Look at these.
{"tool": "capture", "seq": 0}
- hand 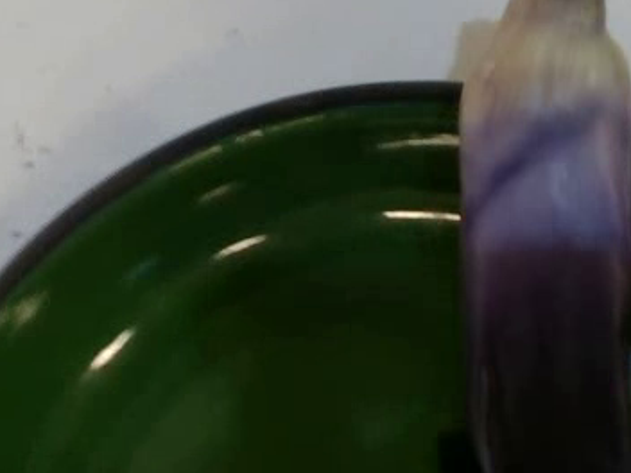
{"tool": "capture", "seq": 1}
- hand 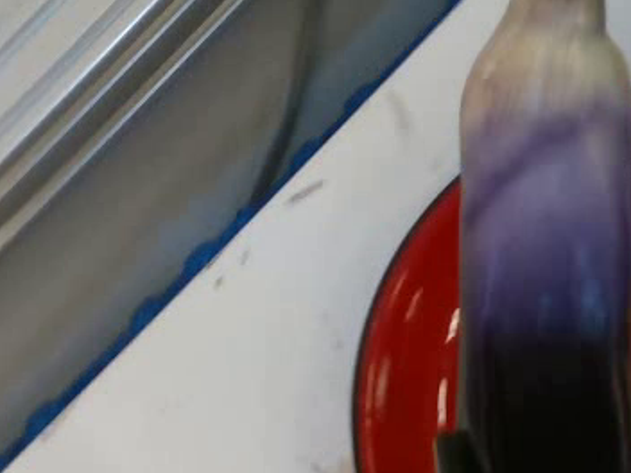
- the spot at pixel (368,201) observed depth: 48 centimeters
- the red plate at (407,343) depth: 43 centimeters
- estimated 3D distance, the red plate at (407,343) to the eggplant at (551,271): 28 centimeters
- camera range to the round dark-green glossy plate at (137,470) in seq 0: 24 centimeters
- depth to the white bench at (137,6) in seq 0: 27 centimeters
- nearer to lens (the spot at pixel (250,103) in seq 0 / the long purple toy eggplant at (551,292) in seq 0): the long purple toy eggplant at (551,292) in seq 0
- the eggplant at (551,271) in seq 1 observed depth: 15 centimeters
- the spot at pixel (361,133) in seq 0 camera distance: 23 centimeters
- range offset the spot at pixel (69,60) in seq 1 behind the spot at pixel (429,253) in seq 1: 10 centimeters
